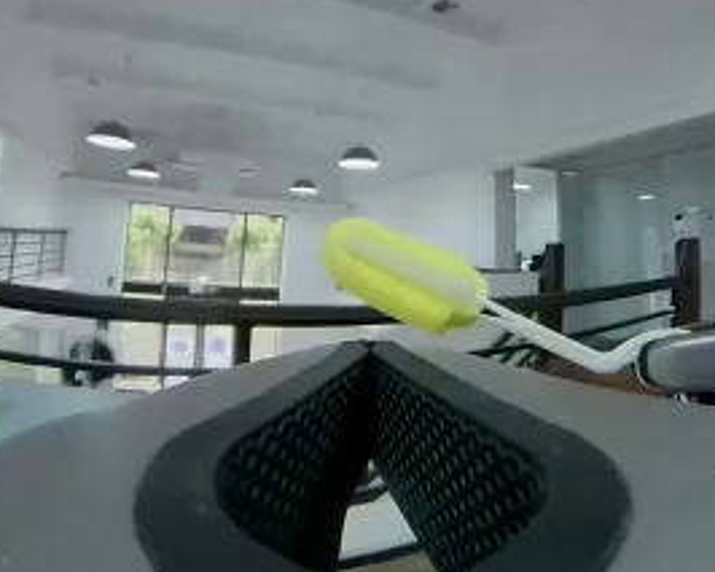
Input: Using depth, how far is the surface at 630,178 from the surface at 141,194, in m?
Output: 8.43
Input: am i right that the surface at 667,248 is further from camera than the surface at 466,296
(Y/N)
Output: Y
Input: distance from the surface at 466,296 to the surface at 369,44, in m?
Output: 4.98
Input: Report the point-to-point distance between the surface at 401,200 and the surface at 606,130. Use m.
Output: 3.98
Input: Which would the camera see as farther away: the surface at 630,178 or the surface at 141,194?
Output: surface at 141,194
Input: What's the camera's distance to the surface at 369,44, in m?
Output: 4.28
